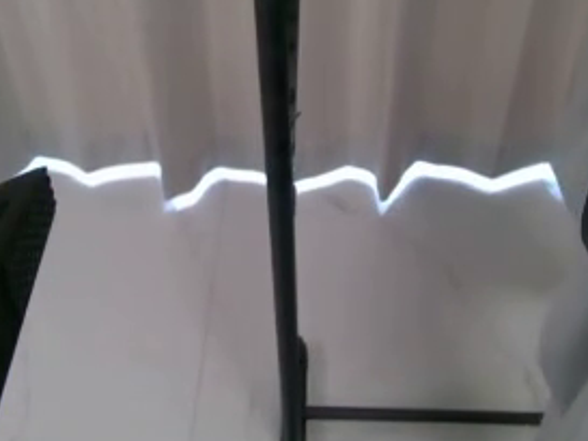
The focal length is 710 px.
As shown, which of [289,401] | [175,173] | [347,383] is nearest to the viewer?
[289,401]

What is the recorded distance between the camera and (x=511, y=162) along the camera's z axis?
4.724ft

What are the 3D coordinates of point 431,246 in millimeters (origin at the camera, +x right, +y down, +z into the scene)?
(260, 49, 1343)

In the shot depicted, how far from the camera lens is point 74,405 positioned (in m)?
1.089

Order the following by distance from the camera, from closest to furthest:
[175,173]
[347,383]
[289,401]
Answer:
1. [289,401]
2. [347,383]
3. [175,173]

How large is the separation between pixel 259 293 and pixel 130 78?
18.94 inches

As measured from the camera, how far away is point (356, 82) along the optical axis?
1.328 meters

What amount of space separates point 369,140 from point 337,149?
0.076m

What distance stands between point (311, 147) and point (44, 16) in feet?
1.869

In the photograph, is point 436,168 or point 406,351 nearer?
point 406,351

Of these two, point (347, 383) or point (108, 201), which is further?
point (108, 201)

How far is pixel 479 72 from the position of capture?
129.3 centimetres

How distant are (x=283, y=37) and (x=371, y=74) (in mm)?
781

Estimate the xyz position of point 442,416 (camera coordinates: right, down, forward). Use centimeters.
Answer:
(22.4, 29.7, 107.5)

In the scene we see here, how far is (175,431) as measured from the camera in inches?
41.73

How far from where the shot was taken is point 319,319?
1215mm

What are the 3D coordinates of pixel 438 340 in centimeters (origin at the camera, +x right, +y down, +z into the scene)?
(23.9, 20.1, 118.2)

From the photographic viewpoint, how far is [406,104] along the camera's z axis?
1316 mm

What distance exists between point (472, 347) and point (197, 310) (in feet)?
1.542

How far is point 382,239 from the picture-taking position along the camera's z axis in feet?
4.459

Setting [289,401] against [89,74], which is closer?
[289,401]

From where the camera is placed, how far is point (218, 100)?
1.375 m

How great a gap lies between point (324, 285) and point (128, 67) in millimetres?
549
